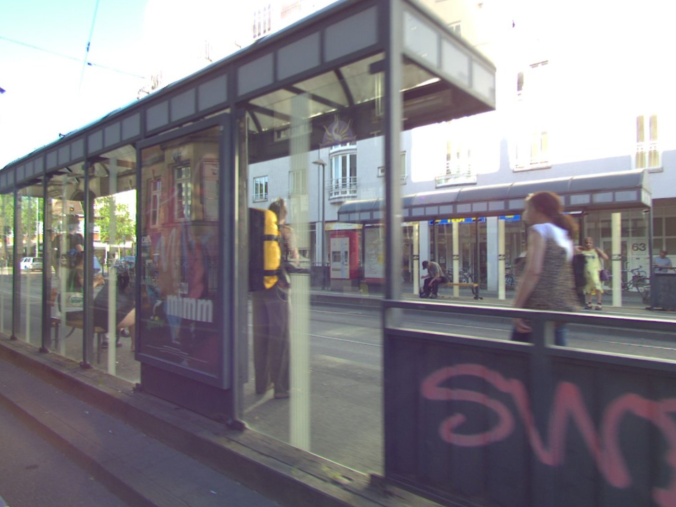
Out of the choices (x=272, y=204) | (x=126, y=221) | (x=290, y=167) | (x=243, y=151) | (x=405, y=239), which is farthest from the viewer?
(x=126, y=221)

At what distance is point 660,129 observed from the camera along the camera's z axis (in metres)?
16.2

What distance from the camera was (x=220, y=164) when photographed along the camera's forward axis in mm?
3201

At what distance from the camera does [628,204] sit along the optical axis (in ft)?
34.1

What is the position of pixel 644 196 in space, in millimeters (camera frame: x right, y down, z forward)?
(6030, -1097, 9115)

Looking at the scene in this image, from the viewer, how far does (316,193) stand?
267cm

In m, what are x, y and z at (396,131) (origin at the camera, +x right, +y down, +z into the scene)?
(0.28, -0.57, 2.17)

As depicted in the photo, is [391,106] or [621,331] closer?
[391,106]

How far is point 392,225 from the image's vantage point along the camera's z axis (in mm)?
2339

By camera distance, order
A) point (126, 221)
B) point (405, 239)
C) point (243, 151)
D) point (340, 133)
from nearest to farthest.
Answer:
1. point (405, 239)
2. point (243, 151)
3. point (340, 133)
4. point (126, 221)

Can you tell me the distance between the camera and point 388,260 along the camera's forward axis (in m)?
2.29

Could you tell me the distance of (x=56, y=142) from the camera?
5.26 m

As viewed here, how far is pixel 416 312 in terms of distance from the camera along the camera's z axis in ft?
37.2

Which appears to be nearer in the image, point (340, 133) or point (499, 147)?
point (340, 133)

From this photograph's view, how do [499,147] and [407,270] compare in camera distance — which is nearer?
[407,270]

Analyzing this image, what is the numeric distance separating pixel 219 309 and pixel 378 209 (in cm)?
1070

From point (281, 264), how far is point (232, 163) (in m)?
0.90

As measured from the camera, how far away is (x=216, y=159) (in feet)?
10.5

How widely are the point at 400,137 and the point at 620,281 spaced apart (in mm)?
10270

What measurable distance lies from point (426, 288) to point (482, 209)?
2869 mm

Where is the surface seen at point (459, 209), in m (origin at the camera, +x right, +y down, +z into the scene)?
(3.03, -1.06, 11.46)

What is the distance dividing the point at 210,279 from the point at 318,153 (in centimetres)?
1875

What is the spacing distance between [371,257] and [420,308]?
926 cm
